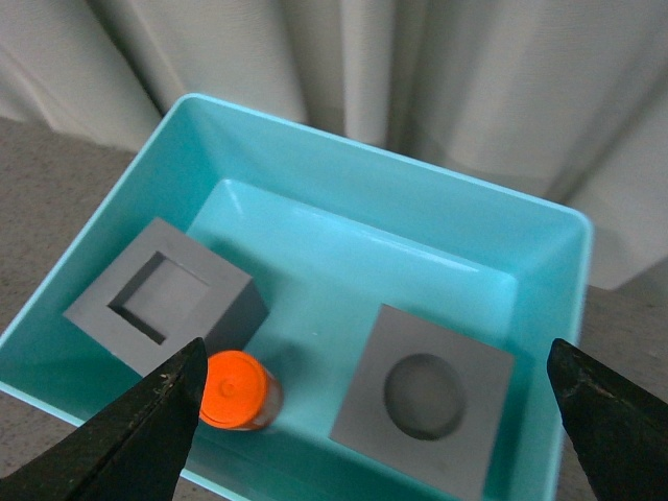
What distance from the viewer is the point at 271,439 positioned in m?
0.31

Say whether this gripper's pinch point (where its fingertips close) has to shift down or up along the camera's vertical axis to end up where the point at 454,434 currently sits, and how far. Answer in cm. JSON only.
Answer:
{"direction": "down", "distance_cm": 8.1}

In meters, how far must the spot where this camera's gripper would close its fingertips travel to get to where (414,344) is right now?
0.17

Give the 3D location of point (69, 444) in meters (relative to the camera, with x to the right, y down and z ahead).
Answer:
(-0.042, 0.030, 0.065)

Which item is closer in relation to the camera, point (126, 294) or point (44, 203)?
point (126, 294)

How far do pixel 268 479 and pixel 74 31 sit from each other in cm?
34.4

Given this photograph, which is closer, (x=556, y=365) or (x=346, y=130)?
(x=556, y=365)

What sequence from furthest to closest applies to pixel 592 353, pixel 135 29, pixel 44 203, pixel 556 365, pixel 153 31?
pixel 44 203, pixel 592 353, pixel 135 29, pixel 153 31, pixel 556 365

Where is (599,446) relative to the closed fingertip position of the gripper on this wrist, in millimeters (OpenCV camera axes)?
(45, 16, -18)

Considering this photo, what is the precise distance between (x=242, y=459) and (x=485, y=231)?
252 millimetres

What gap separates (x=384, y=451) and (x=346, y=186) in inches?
8.02

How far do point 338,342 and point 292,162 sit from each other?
15.4cm

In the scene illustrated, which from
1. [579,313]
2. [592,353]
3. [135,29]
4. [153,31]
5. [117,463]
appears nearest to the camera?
[117,463]

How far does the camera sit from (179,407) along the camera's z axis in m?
0.08

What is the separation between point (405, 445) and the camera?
23.7 centimetres

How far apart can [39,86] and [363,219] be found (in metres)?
0.32

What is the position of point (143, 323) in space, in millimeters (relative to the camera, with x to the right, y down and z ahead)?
(-131, 46, 283)

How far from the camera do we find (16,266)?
1.247 ft

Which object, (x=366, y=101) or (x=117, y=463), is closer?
(x=117, y=463)

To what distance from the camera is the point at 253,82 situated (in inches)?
11.54

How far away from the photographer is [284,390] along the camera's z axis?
325mm

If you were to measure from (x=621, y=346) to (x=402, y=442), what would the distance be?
8.95 inches

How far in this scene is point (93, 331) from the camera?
0.27 meters

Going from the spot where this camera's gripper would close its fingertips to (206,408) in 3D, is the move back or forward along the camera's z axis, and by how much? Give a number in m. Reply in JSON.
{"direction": "forward", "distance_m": 0.145}

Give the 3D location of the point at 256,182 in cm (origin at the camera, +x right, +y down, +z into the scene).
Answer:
(-7.5, -7.0, 39.7)

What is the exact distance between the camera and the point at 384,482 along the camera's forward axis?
0.29 metres

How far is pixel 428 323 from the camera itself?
0.27 m
